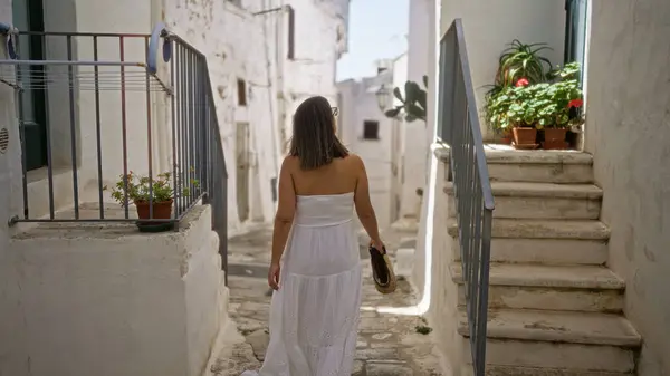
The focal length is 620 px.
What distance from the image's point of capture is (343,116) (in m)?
20.6

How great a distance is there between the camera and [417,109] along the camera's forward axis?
8.54m

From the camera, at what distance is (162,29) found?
2.73 m

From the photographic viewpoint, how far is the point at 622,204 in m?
3.34

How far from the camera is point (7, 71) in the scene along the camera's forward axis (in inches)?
107

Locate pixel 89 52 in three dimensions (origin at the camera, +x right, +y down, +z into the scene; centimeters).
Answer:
(-160, -88, 405)

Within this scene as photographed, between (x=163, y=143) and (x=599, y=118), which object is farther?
(x=163, y=143)

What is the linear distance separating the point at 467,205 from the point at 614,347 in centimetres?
98

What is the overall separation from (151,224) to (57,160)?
1451 millimetres

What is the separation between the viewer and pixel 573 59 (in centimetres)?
500

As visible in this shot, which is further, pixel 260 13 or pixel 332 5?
pixel 332 5

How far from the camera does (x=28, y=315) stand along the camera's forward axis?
277 centimetres

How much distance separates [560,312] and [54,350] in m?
2.51

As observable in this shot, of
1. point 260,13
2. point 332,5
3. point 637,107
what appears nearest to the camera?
point 637,107

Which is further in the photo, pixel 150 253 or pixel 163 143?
pixel 163 143

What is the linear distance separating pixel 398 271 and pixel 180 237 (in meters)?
3.75

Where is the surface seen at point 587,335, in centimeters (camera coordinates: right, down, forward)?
(122, 71, 299)

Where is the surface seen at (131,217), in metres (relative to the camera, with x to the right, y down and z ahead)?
(-1.12, 0.16, 3.40)

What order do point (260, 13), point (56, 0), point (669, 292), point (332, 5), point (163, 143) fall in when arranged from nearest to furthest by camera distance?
point (669, 292)
point (56, 0)
point (163, 143)
point (260, 13)
point (332, 5)

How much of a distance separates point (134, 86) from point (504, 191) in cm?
278

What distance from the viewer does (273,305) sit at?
2961 millimetres

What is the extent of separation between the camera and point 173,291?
2832 mm

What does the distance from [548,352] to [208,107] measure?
2.56 meters
